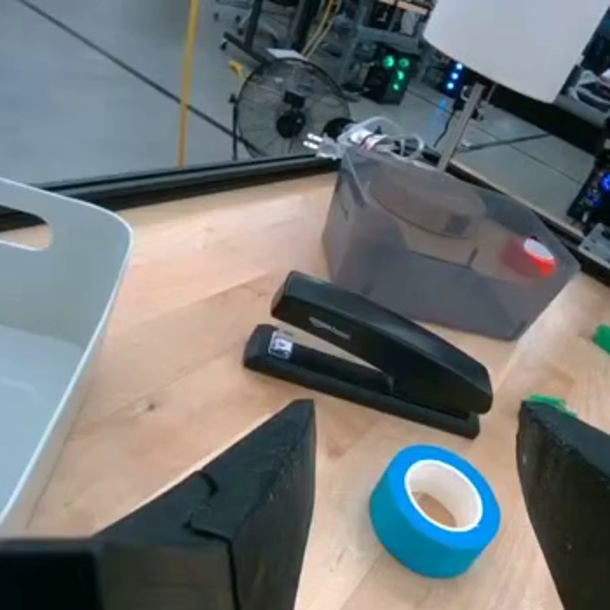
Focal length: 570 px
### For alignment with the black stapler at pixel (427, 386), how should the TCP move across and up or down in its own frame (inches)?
right 1.2 inches and down 4.0 inches

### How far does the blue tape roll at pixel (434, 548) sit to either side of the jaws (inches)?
right 0.9 inches

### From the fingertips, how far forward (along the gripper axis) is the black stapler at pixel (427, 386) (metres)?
0.214 metres

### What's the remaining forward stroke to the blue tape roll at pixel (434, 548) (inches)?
4.3 inches

